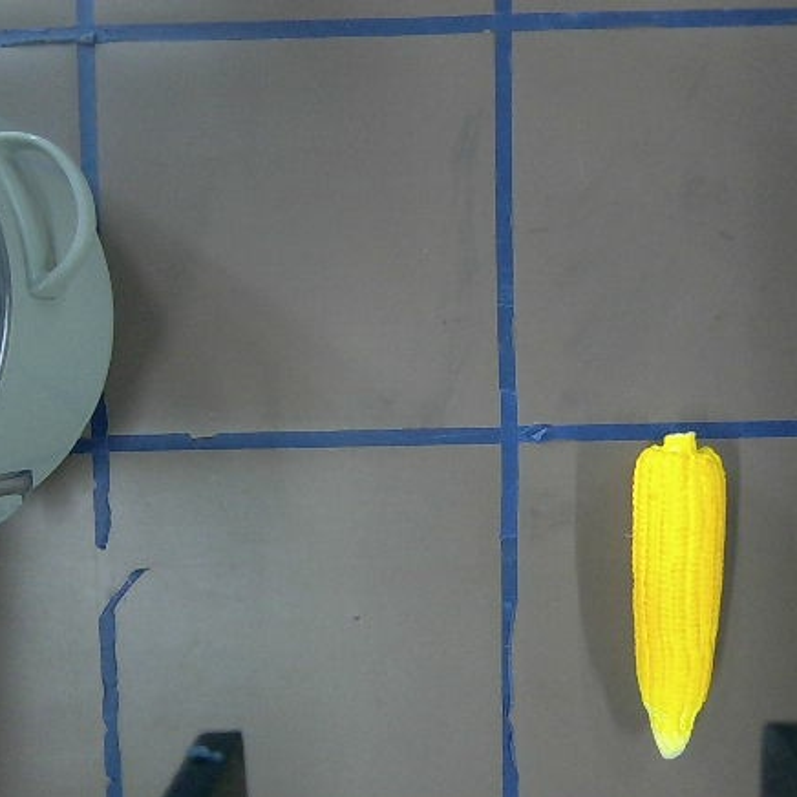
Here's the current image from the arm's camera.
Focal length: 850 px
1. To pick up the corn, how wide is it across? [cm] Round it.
roughly 5 centimeters
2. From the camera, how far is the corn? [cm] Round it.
roughly 46 centimeters
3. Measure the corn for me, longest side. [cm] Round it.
roughly 18 centimeters
